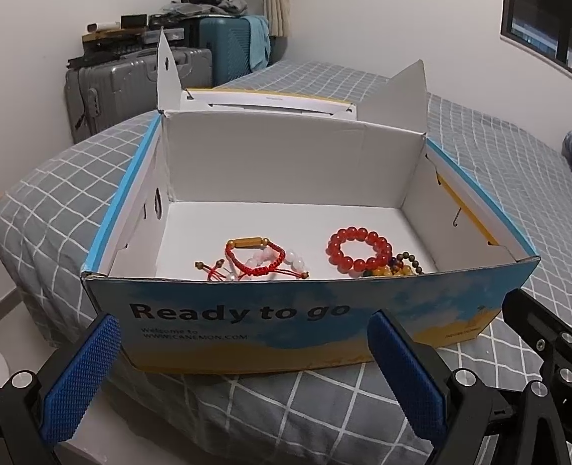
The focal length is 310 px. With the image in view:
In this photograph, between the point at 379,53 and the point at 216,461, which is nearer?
the point at 216,461

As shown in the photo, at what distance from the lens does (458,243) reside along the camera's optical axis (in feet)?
1.035

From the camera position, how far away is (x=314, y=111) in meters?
0.567

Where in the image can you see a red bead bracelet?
[361, 250]

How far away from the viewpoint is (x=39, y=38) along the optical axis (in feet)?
1.710

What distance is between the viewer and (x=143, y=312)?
0.500ft

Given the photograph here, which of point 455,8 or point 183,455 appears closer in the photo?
point 183,455

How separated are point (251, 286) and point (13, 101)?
0.909m

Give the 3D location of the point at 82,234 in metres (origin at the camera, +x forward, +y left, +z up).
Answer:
(0.304, 0.235, -0.003)

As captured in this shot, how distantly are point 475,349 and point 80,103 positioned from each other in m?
1.000

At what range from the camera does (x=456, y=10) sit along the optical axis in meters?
0.902

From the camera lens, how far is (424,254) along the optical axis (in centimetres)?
36.5

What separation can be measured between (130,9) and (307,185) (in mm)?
961

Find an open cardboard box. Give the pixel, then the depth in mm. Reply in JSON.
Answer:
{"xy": [296, 324], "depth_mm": 179}

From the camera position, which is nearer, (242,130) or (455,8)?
(242,130)

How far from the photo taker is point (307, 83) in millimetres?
1062

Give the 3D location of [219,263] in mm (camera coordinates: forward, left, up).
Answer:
(298, 65, -30)

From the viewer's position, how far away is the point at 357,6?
3.489 feet

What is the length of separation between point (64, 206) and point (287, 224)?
0.974 ft
